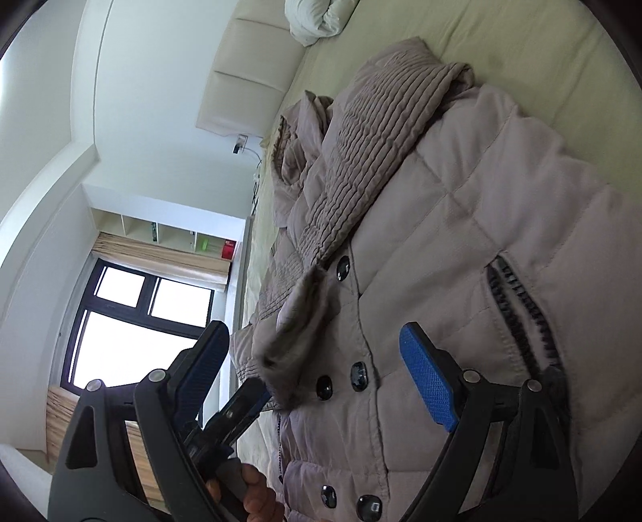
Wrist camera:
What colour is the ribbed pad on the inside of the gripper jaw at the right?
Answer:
Blue.
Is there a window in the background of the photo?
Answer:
Yes, there is a bright window in the background.
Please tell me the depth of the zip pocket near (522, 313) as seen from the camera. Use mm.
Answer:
80 mm
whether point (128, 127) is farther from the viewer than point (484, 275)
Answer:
yes
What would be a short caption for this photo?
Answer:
Gripper reaching over a padded jacket on a bed
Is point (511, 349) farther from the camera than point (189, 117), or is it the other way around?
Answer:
point (189, 117)
